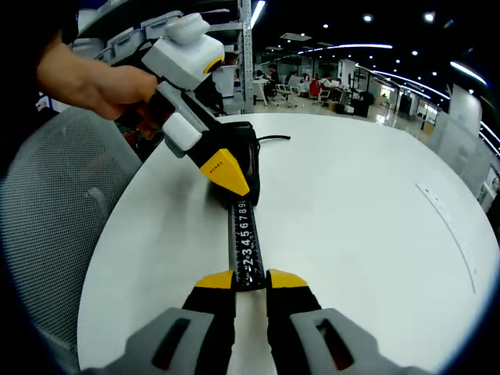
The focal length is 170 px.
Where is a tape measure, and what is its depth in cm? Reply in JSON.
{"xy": [245, 259], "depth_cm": 12.5}
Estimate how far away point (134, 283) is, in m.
0.116
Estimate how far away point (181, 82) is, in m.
0.125
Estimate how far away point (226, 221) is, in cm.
18.2
